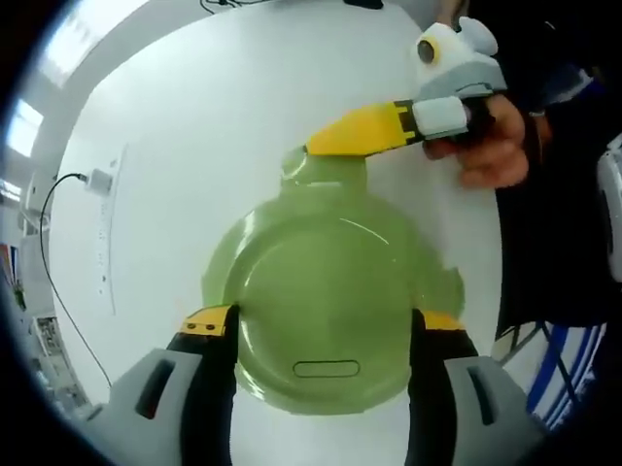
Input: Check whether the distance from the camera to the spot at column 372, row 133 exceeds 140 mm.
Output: nope
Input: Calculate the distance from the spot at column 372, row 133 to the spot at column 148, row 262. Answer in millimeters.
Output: 278 mm
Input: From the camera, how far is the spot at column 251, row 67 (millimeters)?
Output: 230 mm
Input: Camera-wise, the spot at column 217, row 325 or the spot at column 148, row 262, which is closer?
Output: the spot at column 217, row 325
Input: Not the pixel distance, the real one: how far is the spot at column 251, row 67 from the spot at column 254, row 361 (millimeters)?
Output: 353 mm
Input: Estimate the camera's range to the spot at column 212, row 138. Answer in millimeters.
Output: 212 mm
